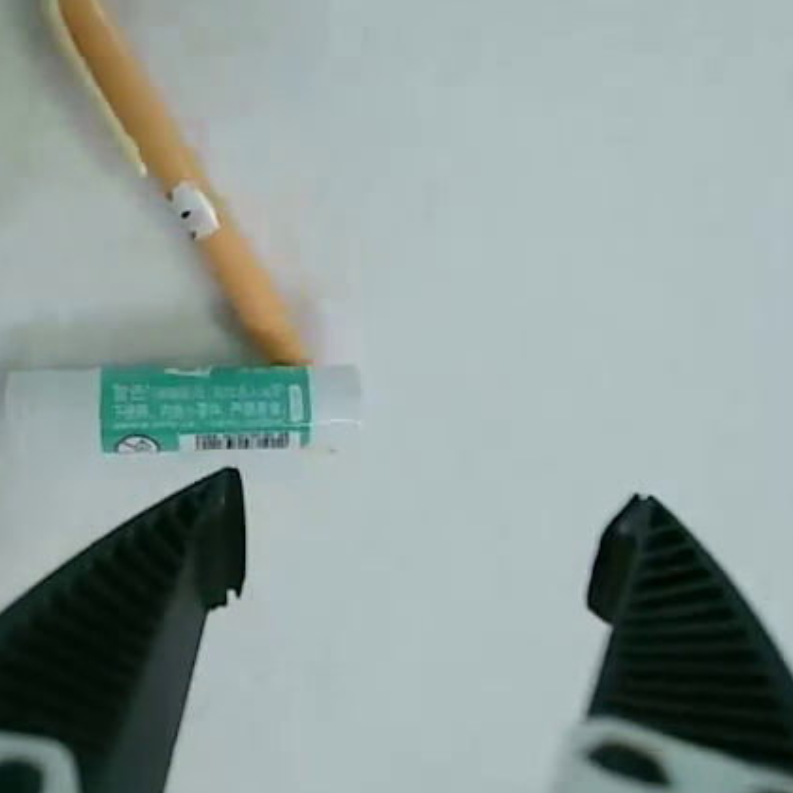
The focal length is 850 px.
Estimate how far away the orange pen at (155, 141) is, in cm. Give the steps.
Real size ≈ 1.4 cm
Edges: (131, 156), (176, 129)
Size in the image = √((176 - 131)² + (156 - 129)²) = 52 px
Distance = focal length × real size / size in the image = 850 × 1.4 / 52 = 22.9 cm
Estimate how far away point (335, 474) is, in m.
0.266
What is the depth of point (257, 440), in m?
0.244
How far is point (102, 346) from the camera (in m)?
0.238
